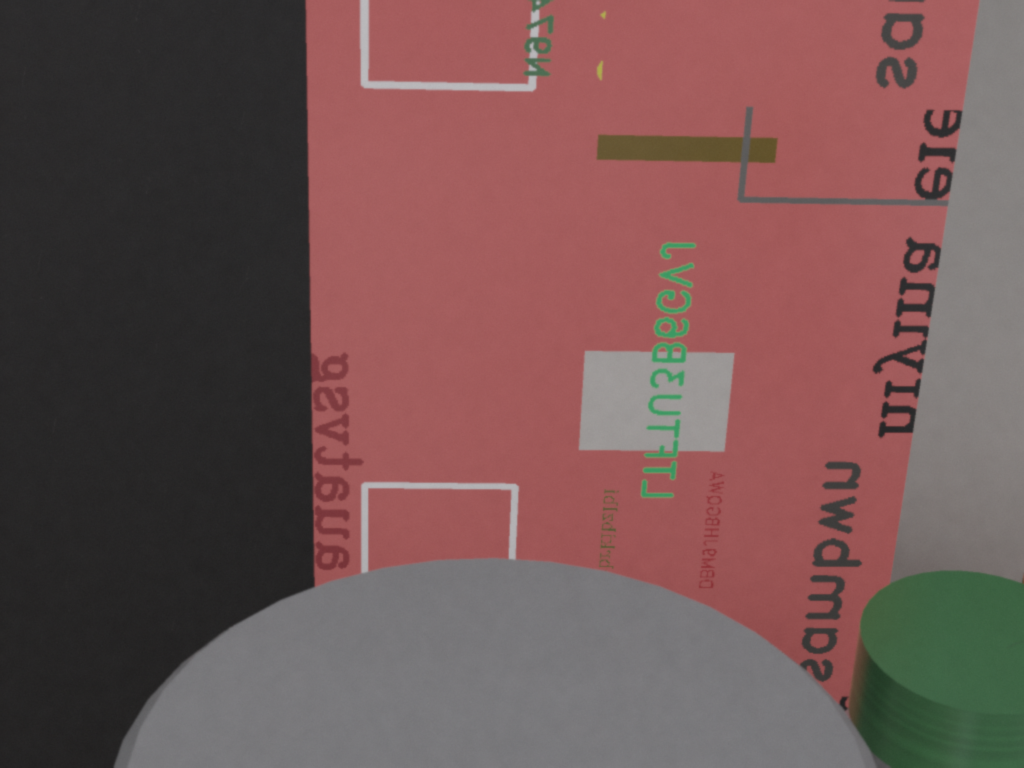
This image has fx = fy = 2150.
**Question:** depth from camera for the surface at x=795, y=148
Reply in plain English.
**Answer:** Looks like 12.9 in.

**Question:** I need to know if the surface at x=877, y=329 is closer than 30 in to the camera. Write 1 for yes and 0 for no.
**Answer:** 1

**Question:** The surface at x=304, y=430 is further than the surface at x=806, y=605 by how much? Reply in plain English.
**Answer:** About 27.1 in further away.

